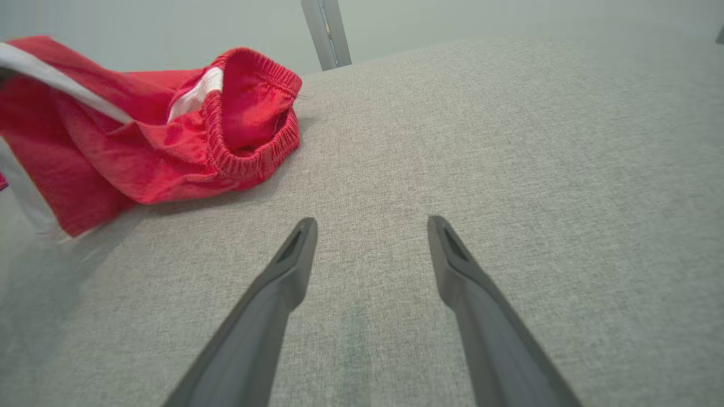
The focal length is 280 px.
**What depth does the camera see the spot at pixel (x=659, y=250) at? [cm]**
13.0 centimetres

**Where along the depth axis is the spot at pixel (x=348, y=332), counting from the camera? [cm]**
13.6 centimetres

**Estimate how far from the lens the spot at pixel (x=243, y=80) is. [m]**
0.222 metres

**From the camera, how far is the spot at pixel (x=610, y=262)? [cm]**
13.1 centimetres

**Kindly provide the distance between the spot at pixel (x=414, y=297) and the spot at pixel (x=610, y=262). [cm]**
9.6 centimetres

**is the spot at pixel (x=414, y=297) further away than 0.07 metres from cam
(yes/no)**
yes

